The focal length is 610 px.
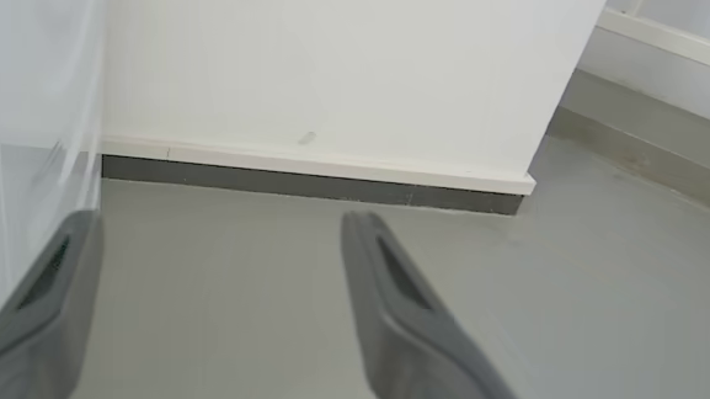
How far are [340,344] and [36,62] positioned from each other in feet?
1.70

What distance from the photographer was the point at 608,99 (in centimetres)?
150.1

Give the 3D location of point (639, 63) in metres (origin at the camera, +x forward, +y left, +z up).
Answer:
(1.553, -0.636, 0.313)

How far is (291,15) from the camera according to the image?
84.6 centimetres

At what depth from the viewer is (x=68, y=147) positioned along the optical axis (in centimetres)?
51.0

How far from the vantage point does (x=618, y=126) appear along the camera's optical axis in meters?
1.38

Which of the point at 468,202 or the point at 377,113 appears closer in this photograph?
the point at 377,113

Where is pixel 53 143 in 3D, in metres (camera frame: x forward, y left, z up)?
(0.434, 0.231, 0.044)

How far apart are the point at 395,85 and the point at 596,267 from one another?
1.382 ft

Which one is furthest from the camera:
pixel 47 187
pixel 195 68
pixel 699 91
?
pixel 699 91

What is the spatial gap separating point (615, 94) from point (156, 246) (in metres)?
1.16

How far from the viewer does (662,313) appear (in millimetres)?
975

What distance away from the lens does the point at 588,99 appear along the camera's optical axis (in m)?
1.48

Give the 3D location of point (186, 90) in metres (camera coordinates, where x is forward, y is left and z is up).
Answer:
(0.877, 0.249, 0.164)

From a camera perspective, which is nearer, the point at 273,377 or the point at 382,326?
the point at 382,326

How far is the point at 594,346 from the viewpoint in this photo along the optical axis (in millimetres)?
878

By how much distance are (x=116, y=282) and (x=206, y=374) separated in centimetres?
18.4

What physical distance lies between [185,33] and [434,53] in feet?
1.18

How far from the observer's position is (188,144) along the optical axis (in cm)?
92.1

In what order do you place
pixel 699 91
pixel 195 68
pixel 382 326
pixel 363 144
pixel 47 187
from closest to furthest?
pixel 382 326 → pixel 47 187 → pixel 195 68 → pixel 363 144 → pixel 699 91

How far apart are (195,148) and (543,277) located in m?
0.56

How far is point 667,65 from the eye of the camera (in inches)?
60.07

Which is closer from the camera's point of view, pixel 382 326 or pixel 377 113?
pixel 382 326
